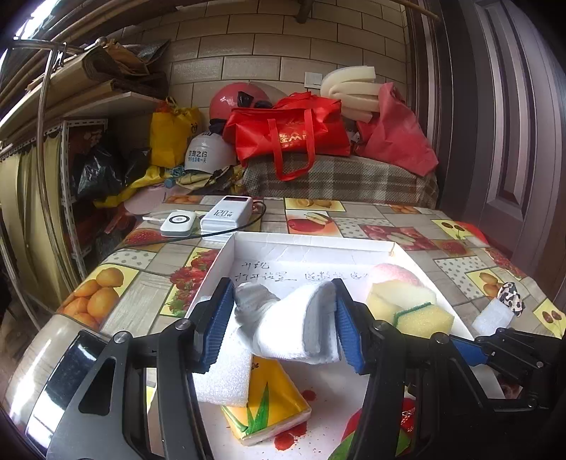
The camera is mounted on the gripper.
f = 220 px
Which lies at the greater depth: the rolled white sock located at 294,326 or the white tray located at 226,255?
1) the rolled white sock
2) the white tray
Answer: 2
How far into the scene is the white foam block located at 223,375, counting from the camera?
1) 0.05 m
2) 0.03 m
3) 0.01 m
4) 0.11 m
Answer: 4
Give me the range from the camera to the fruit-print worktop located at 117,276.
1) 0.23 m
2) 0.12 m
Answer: 1
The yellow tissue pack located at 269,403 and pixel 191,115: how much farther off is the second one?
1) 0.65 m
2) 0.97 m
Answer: 1
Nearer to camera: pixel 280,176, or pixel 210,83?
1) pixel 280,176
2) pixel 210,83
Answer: 1
